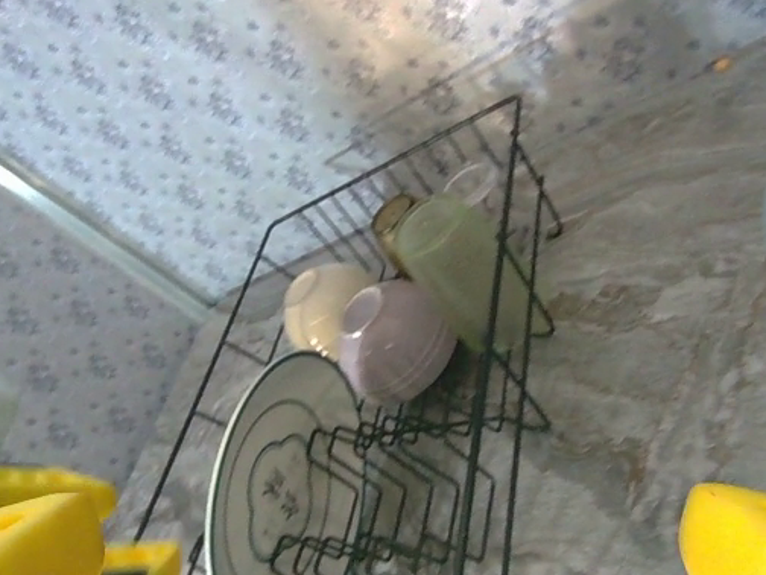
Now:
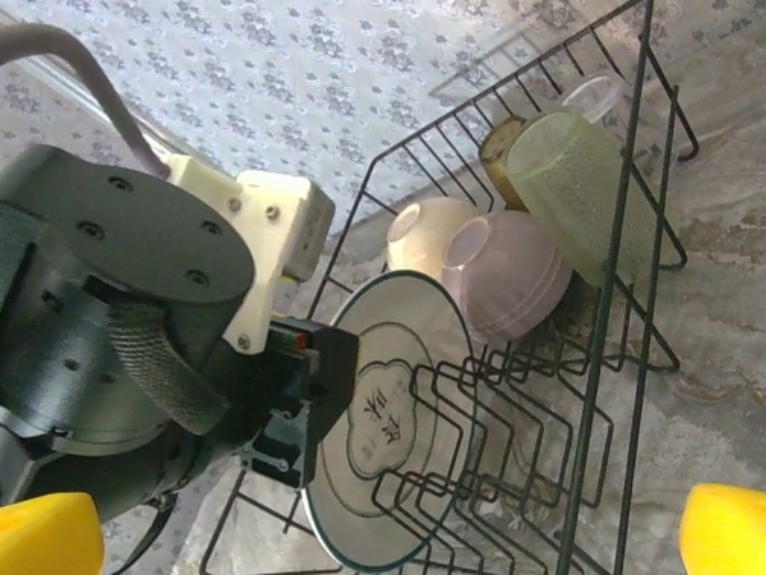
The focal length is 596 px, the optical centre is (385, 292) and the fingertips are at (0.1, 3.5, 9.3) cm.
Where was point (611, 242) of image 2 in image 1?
[489, 317]
